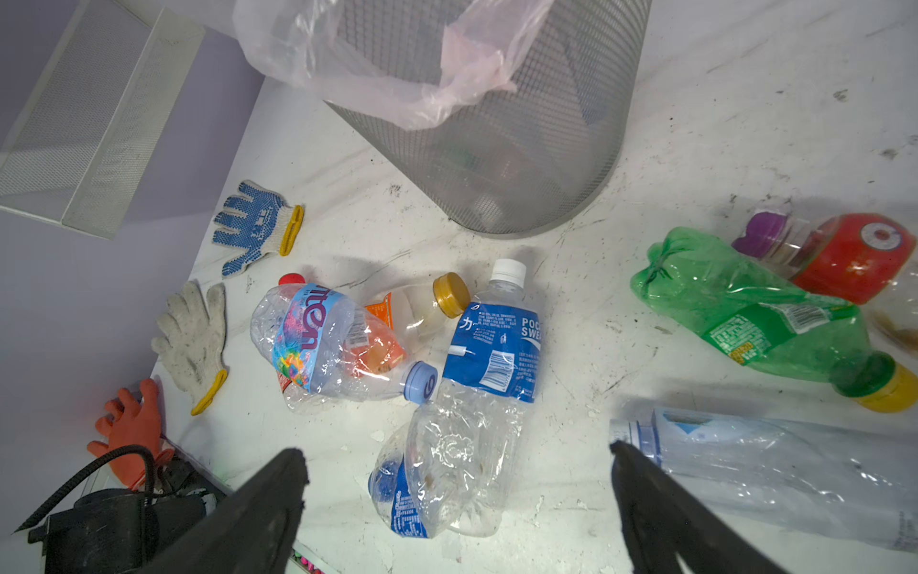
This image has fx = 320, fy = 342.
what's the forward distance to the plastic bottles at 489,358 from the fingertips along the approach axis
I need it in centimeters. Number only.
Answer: 15.3
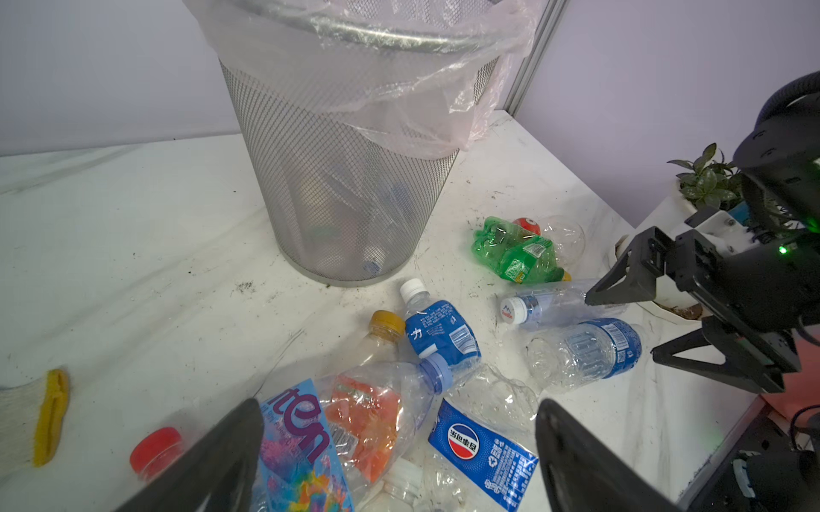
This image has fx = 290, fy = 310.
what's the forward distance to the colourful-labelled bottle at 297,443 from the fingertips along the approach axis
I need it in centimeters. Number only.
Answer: 6.3
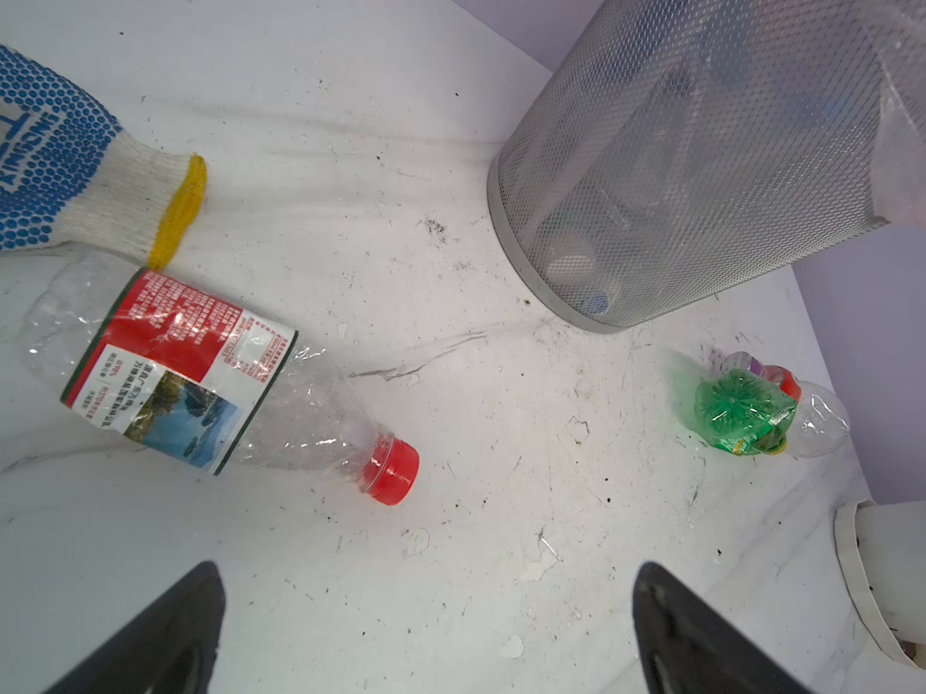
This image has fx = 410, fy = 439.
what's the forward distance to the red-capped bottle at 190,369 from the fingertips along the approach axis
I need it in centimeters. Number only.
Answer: 8.9
